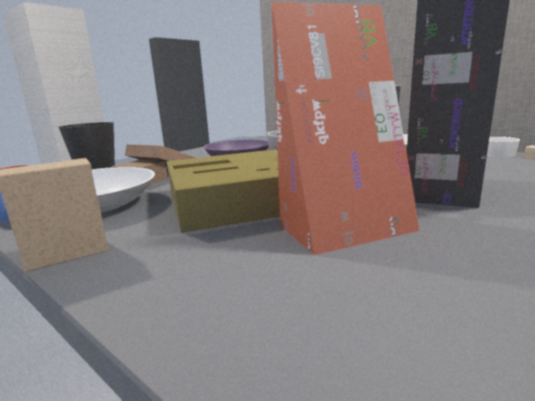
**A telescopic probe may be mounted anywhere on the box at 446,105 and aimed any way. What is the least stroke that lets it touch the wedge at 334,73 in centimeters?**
4.4

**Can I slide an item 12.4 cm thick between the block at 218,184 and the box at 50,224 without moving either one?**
No

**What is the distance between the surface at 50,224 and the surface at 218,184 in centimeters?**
14.3

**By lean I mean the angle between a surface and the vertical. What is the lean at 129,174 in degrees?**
36

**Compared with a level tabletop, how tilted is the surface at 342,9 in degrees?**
71

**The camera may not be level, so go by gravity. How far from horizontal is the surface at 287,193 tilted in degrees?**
90

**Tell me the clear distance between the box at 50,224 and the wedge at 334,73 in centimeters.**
15.8

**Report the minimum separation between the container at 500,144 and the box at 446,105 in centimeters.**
16.6

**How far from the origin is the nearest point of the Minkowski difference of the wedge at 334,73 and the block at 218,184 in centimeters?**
2.2

